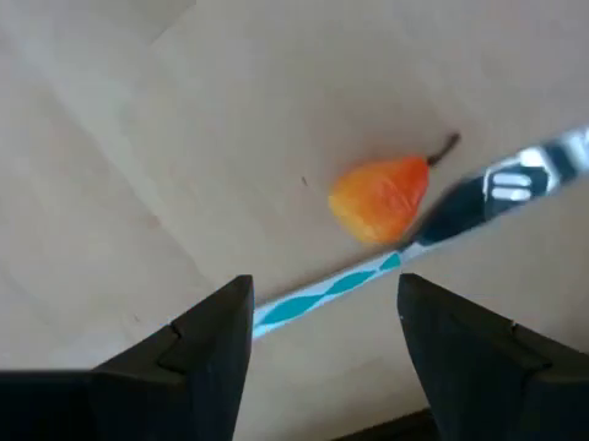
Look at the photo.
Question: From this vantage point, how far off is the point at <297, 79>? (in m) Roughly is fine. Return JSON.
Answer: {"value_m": 0.14}

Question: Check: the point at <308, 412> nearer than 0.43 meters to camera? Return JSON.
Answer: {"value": true}

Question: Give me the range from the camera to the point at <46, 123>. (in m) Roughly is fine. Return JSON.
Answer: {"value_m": 0.17}

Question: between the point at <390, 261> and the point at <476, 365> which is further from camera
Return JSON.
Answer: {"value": "point at <390, 261>"}

